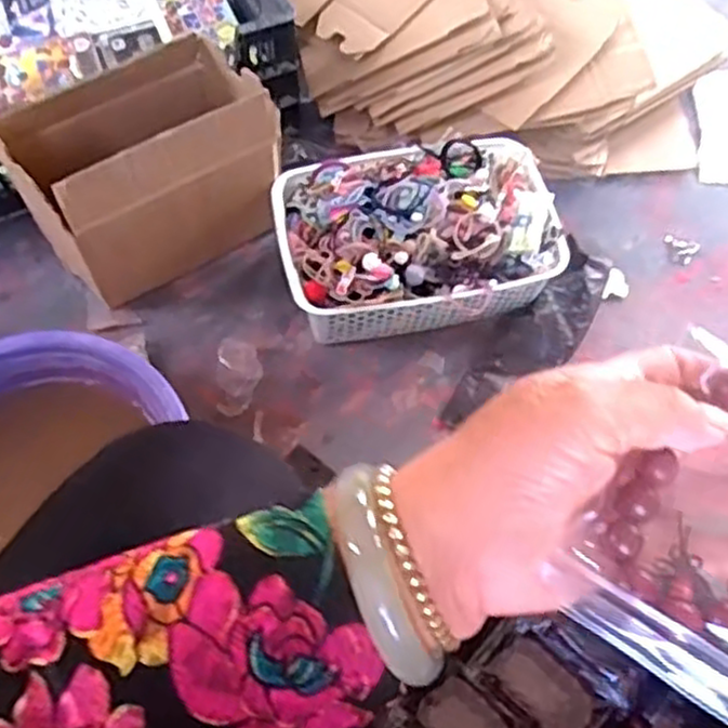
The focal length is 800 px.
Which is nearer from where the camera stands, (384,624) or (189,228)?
(384,624)

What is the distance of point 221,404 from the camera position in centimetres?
86.1

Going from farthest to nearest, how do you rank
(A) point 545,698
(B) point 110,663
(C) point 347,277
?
(C) point 347,277 → (A) point 545,698 → (B) point 110,663

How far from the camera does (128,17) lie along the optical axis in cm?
102.7

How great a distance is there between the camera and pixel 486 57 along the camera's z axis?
3.162 ft

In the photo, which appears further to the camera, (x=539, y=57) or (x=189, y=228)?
(x=539, y=57)

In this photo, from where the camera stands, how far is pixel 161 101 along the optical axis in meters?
0.861

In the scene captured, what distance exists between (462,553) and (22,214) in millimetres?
818

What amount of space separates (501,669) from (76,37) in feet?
2.904

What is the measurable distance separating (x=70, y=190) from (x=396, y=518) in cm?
56.2

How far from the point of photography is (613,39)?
3.271 feet

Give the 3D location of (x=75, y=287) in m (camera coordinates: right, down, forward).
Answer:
(-0.340, -0.090, 0.940)

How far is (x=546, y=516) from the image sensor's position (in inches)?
10.08

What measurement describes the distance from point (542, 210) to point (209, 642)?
27.04 inches

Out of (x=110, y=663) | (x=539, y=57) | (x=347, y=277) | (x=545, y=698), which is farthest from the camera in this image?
(x=539, y=57)

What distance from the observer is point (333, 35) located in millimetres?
1006

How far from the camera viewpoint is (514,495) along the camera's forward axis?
0.830 ft

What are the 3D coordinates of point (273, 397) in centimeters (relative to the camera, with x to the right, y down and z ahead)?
(-9.7, 3.6, 85.8)

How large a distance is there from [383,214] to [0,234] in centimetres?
45.6

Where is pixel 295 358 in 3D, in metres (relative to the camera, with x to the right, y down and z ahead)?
(-0.076, -0.006, 0.891)

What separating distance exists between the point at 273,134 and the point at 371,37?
0.880 ft

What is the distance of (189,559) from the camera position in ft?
0.880
